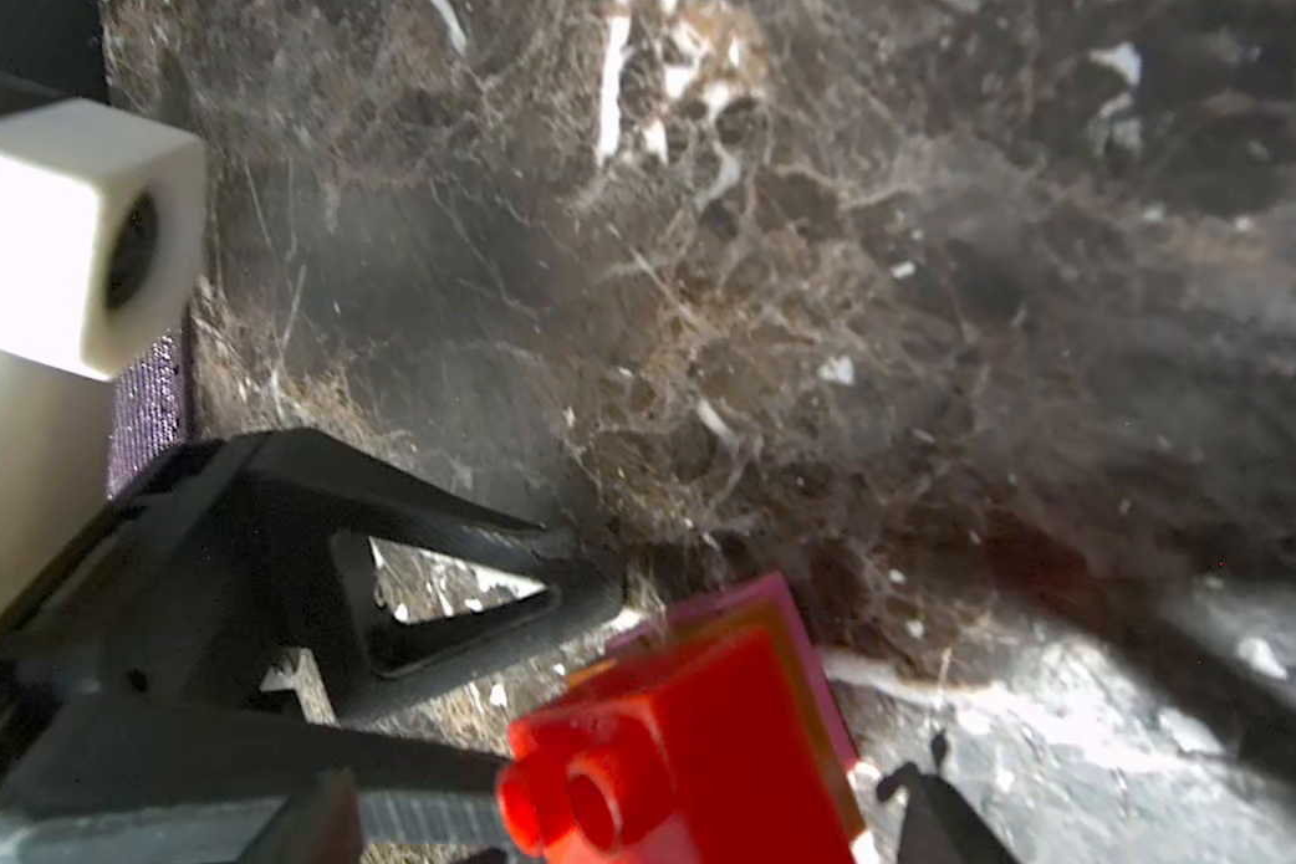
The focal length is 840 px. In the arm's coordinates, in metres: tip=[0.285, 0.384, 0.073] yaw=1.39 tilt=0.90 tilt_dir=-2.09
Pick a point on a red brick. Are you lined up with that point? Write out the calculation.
Red brick: at (717, 838)
Going straight down, the gripper lands at: (753, 722)
Gap right in the image ≈ 0.001 m
Gap up in the image ≈ -0.011 m
Image right, in the arm's axes = (cos(yaw), sin(yaw)) = (cos(1.39), sin(1.39)) = (0.180, 0.984)
Image up, in the arm's axes = (-sin(yaw), cos(yaw)) = (-0.984, 0.180)
Move = gap right * image right + gap up * image up = 0.001 * (0.180, 0.984) + (-0.011) * (-0.984, 0.180) = (0.011, -0.001) m
Target = tip + move = (0.285, 0.384) + (0.011, -0.001) = (0.296, 0.383) m
Distance to move = sqrt(0.011^2 + (-0.001)^2) = 0.011 m
Lined up (within 0.02 m)? 0.011 < 0.02, so yes
